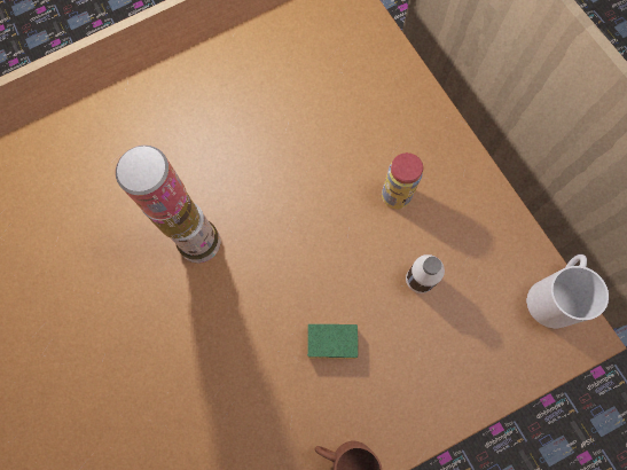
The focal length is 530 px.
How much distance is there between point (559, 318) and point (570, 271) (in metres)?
0.085

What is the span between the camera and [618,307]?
130.8cm

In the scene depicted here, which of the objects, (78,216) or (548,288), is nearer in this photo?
(548,288)

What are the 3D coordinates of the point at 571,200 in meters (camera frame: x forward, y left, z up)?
(1.272, -0.595, 0.081)

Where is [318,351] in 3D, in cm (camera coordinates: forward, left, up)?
(96.3, -0.7, -21.0)

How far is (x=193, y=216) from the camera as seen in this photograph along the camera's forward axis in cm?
87.2

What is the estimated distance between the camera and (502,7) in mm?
1165

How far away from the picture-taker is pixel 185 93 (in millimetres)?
1157

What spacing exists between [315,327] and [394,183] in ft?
0.971

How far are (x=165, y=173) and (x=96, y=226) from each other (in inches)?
17.43

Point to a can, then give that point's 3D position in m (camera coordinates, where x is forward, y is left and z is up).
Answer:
(150, 181), at (0.702, 0.219, 0.071)

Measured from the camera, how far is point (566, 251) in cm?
139.3

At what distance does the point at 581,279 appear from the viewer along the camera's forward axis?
96.4cm

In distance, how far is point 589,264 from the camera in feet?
4.359

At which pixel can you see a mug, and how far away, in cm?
[570, 294], 101.8 cm

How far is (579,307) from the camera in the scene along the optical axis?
1.002 meters

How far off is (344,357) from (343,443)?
0.150m

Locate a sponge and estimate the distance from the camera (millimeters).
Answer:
[332, 341], 968 millimeters
